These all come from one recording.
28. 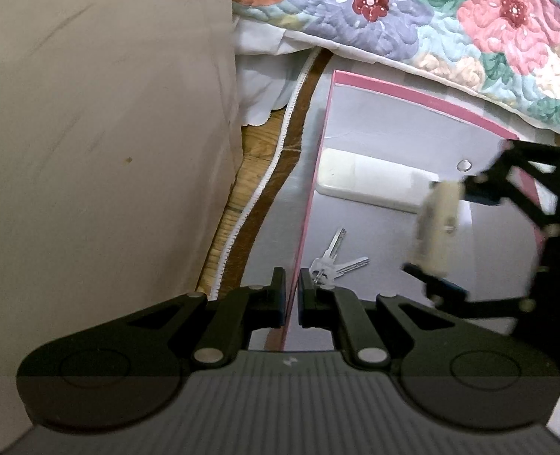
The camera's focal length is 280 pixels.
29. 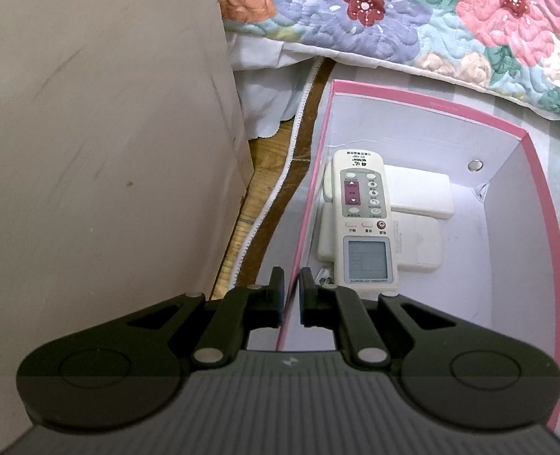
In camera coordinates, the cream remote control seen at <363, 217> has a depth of 23.2cm.
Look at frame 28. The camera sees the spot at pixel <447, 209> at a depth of 13.4cm.
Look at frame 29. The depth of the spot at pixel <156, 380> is 5.1cm.
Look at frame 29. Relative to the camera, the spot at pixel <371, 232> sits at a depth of 22.6cm.
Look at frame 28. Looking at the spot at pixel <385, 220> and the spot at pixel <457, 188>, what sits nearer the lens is the spot at pixel <457, 188>.
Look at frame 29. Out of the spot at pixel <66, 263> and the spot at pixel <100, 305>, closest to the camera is the spot at pixel <66, 263>.
